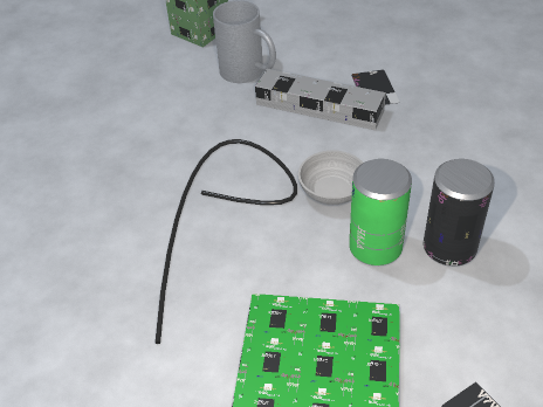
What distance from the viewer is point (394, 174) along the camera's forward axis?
812 mm

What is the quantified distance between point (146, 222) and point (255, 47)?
1.115 ft

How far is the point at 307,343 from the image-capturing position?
0.79 meters

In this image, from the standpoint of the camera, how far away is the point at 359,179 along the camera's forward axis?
0.81m

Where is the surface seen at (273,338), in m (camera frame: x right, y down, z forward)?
(0.002, 0.149, 0.796)

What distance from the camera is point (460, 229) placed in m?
0.82

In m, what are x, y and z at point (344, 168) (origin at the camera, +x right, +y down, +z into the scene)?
(0.099, -0.047, 0.981)

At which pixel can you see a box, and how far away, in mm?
(321, 98), 1053 mm

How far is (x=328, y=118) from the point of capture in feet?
3.51

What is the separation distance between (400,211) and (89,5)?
786 millimetres

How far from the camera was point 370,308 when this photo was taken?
0.82 meters

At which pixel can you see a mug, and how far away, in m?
(241, 41), 1.091 m

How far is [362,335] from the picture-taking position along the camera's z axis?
0.79 m

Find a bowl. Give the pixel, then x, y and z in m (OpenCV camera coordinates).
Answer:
(329, 176), at (0.078, -0.037, 0.984)

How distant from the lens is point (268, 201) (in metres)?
0.95
